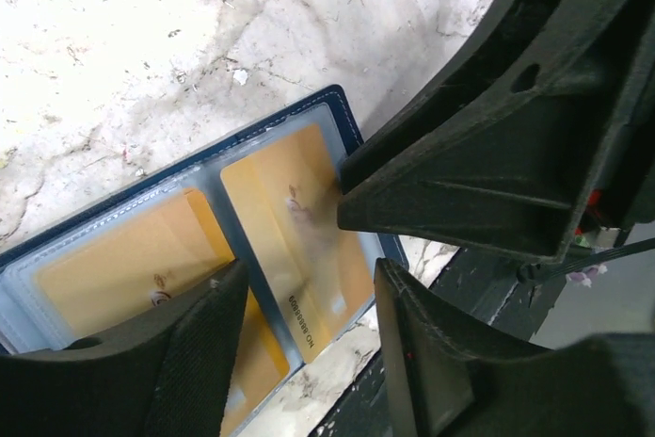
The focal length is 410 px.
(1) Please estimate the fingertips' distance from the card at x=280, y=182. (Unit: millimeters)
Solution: 34
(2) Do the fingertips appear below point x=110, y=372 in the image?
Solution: no
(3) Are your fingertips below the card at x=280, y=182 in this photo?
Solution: yes
